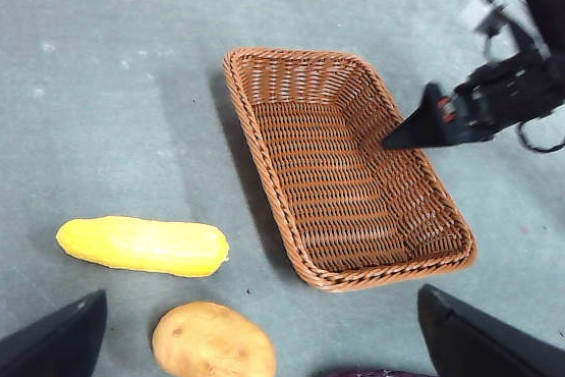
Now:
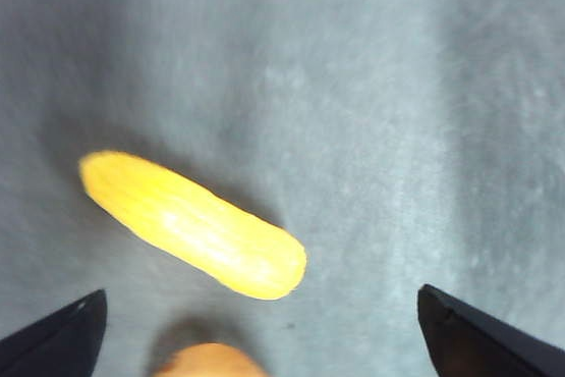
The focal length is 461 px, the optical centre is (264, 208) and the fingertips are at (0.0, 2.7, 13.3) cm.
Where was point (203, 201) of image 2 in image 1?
[138, 224]
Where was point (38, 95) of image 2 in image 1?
[20, 217]
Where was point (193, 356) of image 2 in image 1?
[170, 312]
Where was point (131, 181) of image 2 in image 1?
[87, 229]
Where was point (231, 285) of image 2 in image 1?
[184, 274]
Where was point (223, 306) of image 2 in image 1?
[190, 294]
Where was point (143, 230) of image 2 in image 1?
[106, 256]
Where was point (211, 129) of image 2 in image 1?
[134, 197]
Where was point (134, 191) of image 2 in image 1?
[90, 233]
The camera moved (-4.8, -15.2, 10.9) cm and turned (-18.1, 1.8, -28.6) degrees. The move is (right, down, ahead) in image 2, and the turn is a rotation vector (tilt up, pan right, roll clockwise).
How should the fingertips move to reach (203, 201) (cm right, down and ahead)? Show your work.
Match in image 1: (138, 224)
Lens distortion: small
Without the rotation = (138, 224) rotated by (18.1, -1.8, 28.6) degrees = (160, 8)
Disparity in y = 8 − 201 = -193 px
Pixels from centre = 8 − 208 = -200 px
Depth = (focal length × move down − pixels from centre × move ahead) ÷ disparity = (461 × (-15.2) − (-200) × 10.9) ÷ (-193) = (-7007.2 − (-2180)) ÷ (-193) = -4827.2 ÷ (-193) = 25.0 cm
Right of the camera = (x − centre x) × depth ÷ focal length = (203 − 264) × 25.0 ÷ 461 = -3.3 cm
Down from the camera = (y − centre y) × depth ÷ focal length = (201 − 208) × 25.0 ÷ 461 = -0.4 cm
From the fingertips = (right, down, depth) − fingertips = (-3.3, -0.4, 25.0) − (0.0, 2.7, 13.3) = (-3.3, -3.1, 11.7) cm
Would the fingertips close on that exact spot? no
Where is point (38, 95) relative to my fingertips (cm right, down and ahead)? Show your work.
Match in image 1: (20, 217)
Lens distortion: small
Without the rotation = (20, 217) rotated by (18.1, -1.8, 28.6) degrees = (45, -66)
Disparity in y = -66 − 95 = -161 px
Pixels from centre = -66 − 208 = -274 px
Depth = (focal length × move down − pixels from centre × move ahead) ÷ disparity = (461 × (-15.2) − (-274) × 10.9) ÷ (-161) = (-7007.2 − (-2986.6)) ÷ (-161) = -4020.6 ÷ (-161) = 25.0 cm
Right of the camera = (x − centre x) × depth ÷ focal length = (38 − 264) × 25.0 ÷ 461 = -12.3 cm
Down from the camera = (y − centre y) × depth ÷ focal length = (95 − 208) × 25.0 ÷ 461 = -6.1 cm
From the fingertips = (right, down, depth) − fingertips = (-12.3, -6.1, 25.0) − (0.0, 2.7, 13.3) = (-12.3, -8.8, 11.7) cm
Would the fingertips close on that exact spot? no
